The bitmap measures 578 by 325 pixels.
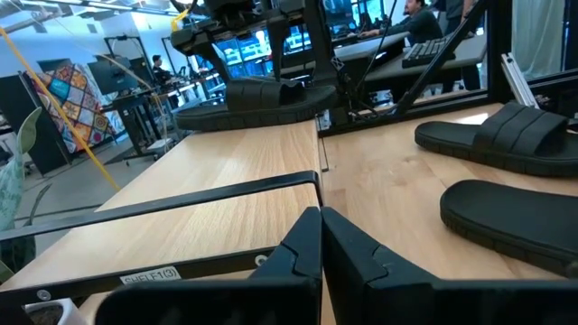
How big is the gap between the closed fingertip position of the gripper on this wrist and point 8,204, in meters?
0.252

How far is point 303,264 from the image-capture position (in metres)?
0.064

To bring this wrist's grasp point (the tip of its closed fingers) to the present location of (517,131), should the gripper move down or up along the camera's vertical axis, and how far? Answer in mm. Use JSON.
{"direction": "up", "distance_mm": 67}

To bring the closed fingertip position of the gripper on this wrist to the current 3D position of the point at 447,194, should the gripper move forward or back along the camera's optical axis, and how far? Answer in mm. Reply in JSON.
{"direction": "forward", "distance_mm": 230}

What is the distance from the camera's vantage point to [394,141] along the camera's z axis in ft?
2.023

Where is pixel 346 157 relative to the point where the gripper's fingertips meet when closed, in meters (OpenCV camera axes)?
(0.102, -0.036, 0.489)

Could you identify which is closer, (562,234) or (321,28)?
(562,234)

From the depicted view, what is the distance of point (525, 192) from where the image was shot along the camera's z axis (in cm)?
31.1

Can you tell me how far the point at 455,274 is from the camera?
27.7cm

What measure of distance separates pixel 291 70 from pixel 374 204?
896 millimetres

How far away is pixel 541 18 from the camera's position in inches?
122.38

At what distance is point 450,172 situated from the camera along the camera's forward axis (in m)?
0.446

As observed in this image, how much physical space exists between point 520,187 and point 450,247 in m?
0.151

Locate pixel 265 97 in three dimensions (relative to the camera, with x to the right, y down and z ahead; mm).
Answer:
(-35, -92, 398)

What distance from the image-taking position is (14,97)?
442.0cm

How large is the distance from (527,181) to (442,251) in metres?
0.178

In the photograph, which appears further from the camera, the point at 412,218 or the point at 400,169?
the point at 400,169

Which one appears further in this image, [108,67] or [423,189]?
[108,67]

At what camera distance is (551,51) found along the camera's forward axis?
3.055 meters

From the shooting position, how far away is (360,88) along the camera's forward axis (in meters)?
1.004

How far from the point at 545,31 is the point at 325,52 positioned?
3773mm

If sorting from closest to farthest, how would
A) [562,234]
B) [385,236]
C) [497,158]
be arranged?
[562,234] → [385,236] → [497,158]

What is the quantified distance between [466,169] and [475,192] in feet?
0.413

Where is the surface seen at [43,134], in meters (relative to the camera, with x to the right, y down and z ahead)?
(-4.125, -0.528, 4.819)

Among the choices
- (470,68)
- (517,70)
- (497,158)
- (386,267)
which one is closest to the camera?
(386,267)

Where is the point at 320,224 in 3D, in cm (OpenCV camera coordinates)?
(0.9, 1.8, 8.9)

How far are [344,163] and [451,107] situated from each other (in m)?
0.330
